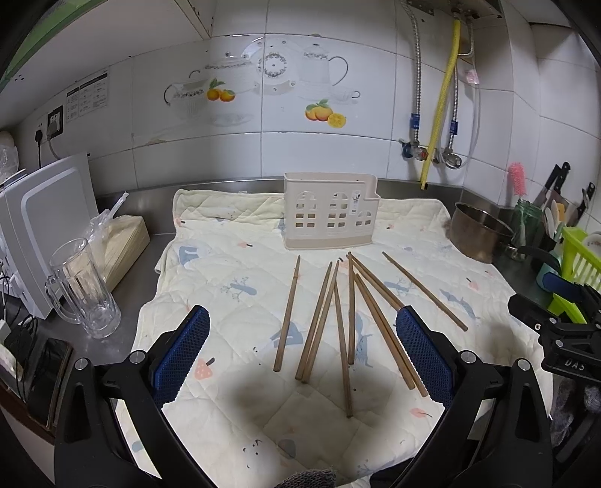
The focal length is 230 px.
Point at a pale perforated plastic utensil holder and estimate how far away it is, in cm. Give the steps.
Pixel: (330, 210)
Opposite edges: (332, 172), (332, 248)
Span in pixels = 248 - 172 = 76 px
True span: about 15.7 cm
Depth = focal length * true span / span in pixels = 230 * 15.7 / 76 = 47.5 cm
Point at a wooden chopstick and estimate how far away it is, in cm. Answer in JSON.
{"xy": [295, 278], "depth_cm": 38.3}
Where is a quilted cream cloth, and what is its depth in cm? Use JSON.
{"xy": [253, 426], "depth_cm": 17.0}
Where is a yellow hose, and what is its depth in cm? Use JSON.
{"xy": [435, 133], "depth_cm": 51.0}
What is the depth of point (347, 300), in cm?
34.2
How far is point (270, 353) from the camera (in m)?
0.254
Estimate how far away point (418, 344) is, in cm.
8.1
